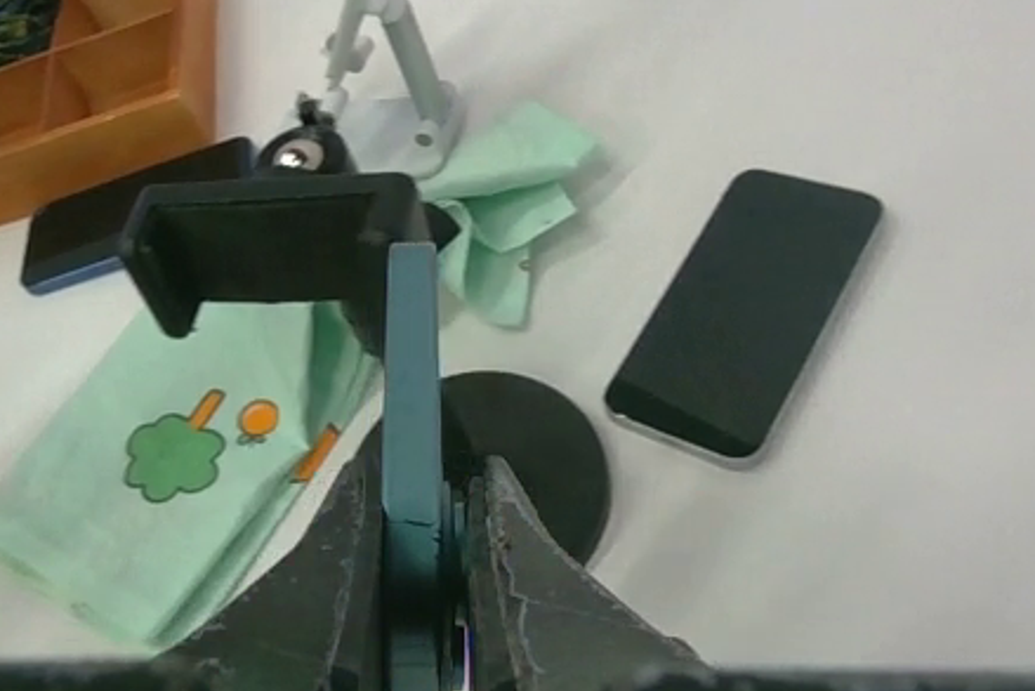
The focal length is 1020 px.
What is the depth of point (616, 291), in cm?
47.1
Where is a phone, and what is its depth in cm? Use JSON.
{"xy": [727, 340], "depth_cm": 42.9}
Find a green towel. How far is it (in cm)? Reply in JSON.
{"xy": [130, 517], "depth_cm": 46.0}
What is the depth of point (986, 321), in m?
0.411
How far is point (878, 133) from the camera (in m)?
0.483
